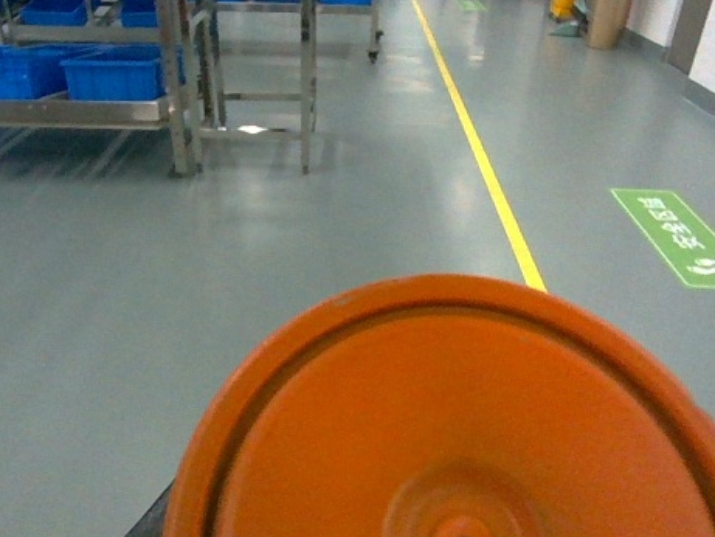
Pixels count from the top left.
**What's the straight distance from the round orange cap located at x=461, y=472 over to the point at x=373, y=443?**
Roughly 0.011 m.

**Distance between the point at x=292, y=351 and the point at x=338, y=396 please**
Roughly 0.008 m.

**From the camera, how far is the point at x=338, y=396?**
Roughly 0.076 m.

